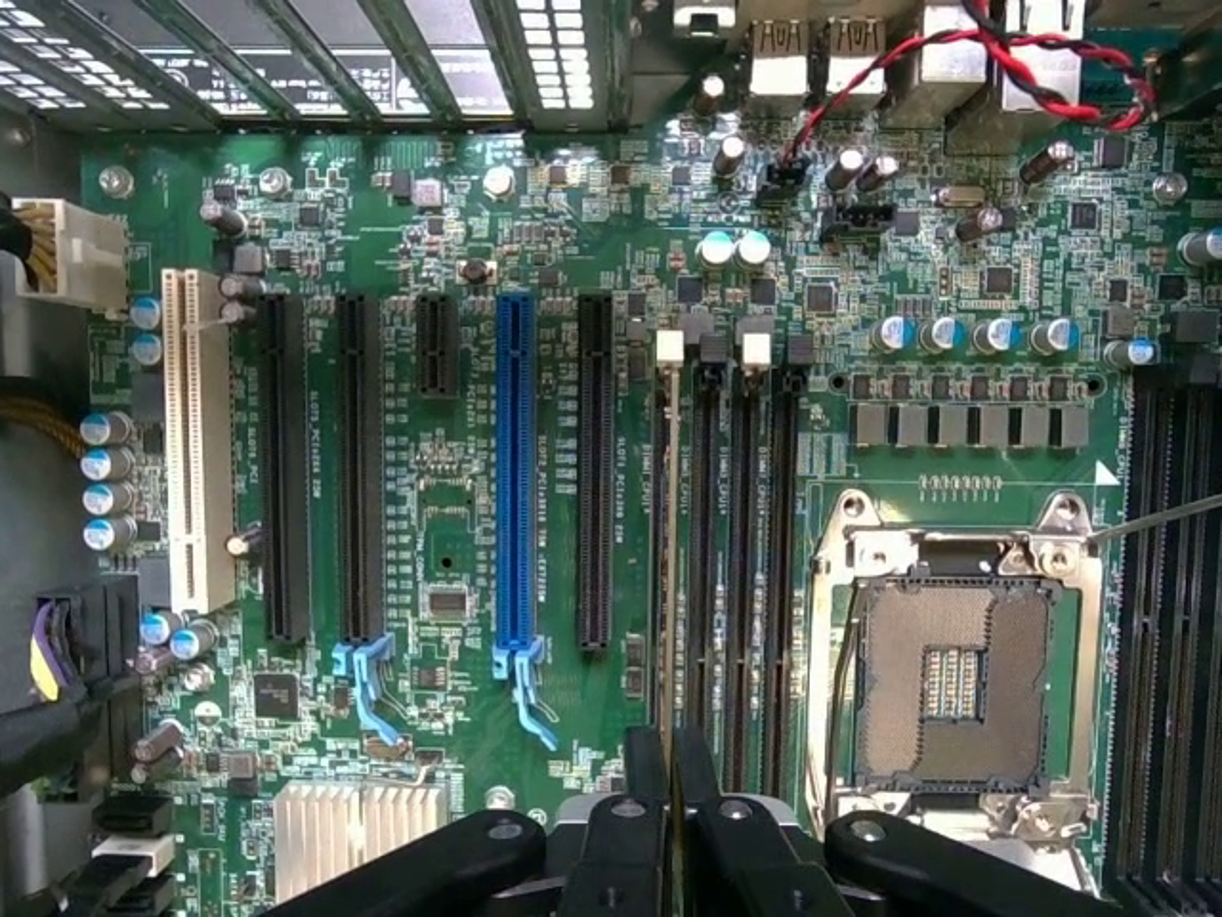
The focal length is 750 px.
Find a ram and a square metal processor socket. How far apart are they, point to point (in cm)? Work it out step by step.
Ram: pixel (665, 556), depth ≈ 19.9 cm
Square metal processor socket: pixel (955, 686), depth ≈ 20.1 cm
Offset across the image ≈ 8.6 cm
Depth offset = 20.1 - 19.9 = 0.2 cm
Distance = √(offset across the image² + depth offset²) = √(8.6² + 0.2²) = 8.6 cm
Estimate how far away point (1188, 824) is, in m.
0.201
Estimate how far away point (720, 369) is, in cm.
18.3
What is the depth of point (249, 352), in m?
0.199
